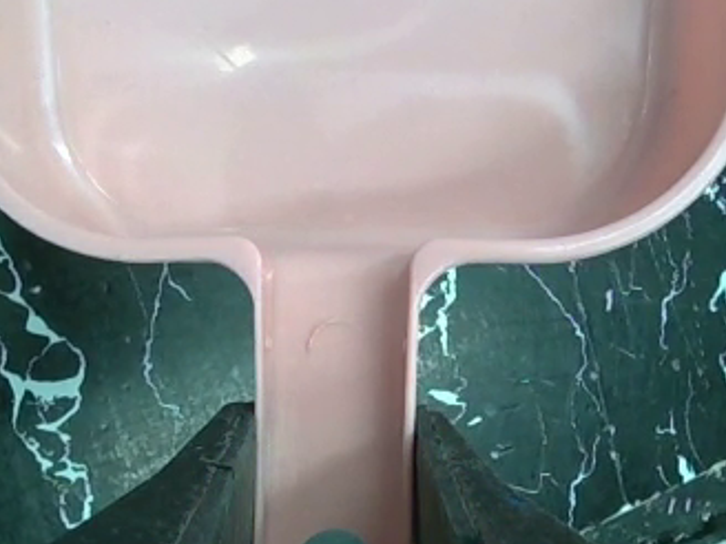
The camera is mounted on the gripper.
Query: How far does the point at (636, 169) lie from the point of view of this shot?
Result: The point at (636, 169) sits about 16.4 cm away.
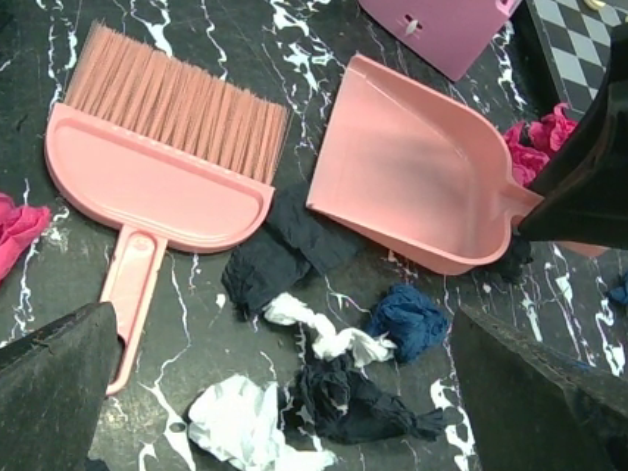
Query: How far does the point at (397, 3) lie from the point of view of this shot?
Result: The point at (397, 3) sits about 44.2 cm away.
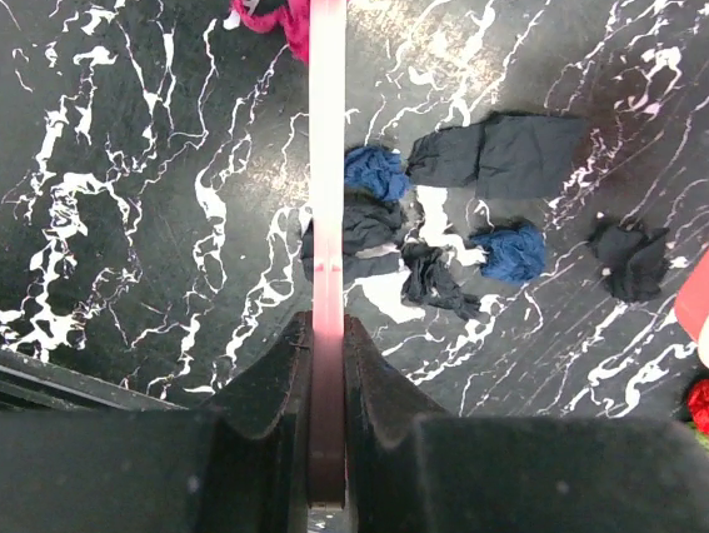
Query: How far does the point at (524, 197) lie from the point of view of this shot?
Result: The point at (524, 197) sits about 32.1 cm away.
